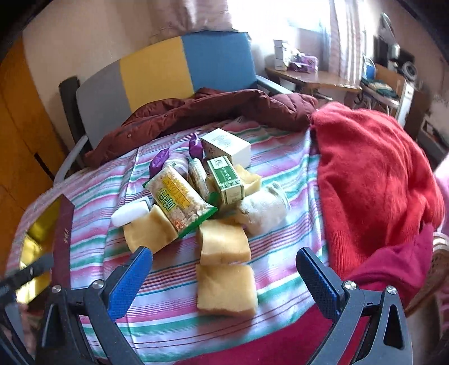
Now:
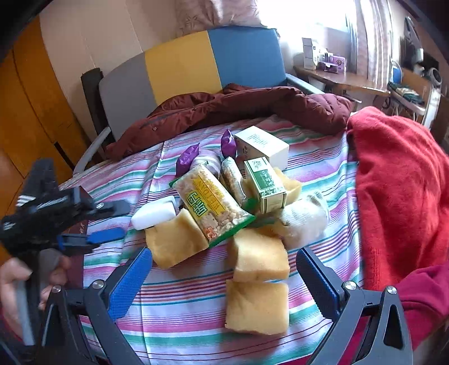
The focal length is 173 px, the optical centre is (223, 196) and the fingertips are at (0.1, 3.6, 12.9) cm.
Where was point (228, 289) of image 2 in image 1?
[197, 272]
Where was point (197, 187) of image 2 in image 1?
[166, 185]
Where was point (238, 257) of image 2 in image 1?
[203, 243]
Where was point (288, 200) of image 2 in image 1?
[248, 192]
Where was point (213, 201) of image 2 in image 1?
[179, 197]
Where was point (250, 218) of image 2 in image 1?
[212, 209]
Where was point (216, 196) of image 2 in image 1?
[182, 192]
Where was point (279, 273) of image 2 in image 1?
[241, 255]
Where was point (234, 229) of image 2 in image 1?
[199, 220]
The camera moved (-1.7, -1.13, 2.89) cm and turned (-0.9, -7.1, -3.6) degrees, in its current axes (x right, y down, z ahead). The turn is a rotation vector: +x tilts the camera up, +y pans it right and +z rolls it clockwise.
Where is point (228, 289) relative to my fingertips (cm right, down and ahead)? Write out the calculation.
Match in image 1: (197, 272)
Lens distortion: too large to triangulate
Depth by eye ~ 16.3 cm
Right of the camera ~ 0.5 cm
Down from the camera ~ 9.7 cm
Offset = (right, down, depth) - fingertips = (0.5, 9.7, 16.3) - (0.1, 3.6, 12.9) = (0.4, 6.1, 3.4) cm
If I closed now, would that point be between the fingertips? no
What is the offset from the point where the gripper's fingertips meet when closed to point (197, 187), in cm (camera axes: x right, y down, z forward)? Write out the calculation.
Match in image 1: (166, 185)
Lens distortion: small
With the camera's turn undone = (166, 185) rotated by (0.9, 7.1, 3.6) degrees = (190, 180)
Shift in x = 190 - 197 = -7 px, too small to triangulate
Depth by eye ~ 21.0 cm
Right of the camera = (x - centre x) * depth / focal length = (197 - 223) * 21.0 / 173 = -3.2 cm
Down from the camera = (y - centre y) * depth / focal length = (187 - 196) * 21.0 / 173 = -1.1 cm
Offset = (right, down, depth) - fingertips = (-3.2, -1.1, 21.0) - (0.1, 3.6, 12.9) = (-3.3, -4.7, 8.1) cm
If I closed now, would that point be between the fingertips? no
